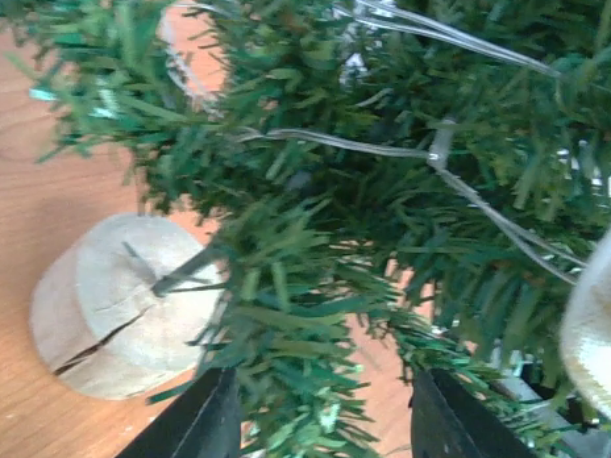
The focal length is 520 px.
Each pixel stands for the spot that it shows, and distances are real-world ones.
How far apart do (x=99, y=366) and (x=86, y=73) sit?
19.0 cm

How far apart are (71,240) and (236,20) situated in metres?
0.24

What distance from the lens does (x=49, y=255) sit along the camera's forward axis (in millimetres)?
301

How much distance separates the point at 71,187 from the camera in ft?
1.09

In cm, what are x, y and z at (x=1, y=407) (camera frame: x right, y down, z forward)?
(-14.4, 8.4, 24.9)

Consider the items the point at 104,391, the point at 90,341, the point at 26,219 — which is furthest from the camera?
the point at 26,219

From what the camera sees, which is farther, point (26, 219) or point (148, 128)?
point (26, 219)

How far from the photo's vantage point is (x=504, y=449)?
6.4 cm

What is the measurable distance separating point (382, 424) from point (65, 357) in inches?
11.43

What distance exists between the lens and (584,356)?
3.31 inches

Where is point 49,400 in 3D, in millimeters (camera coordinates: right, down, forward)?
(-130, 87, 265)

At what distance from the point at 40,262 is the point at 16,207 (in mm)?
36

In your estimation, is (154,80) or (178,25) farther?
(178,25)

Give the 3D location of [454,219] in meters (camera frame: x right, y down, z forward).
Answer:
(0.043, -0.003, 0.149)

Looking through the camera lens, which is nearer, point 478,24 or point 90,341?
point 478,24

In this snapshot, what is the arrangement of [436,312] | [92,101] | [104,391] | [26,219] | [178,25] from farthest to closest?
[178,25], [26,219], [104,391], [436,312], [92,101]

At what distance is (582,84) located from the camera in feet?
0.33

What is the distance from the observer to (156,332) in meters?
0.27

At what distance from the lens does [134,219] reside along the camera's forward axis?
0.967 ft

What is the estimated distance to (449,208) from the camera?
0.15 metres

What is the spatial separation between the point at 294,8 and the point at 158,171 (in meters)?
0.05

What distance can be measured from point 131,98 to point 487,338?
105 mm

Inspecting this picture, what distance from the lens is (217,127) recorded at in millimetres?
118
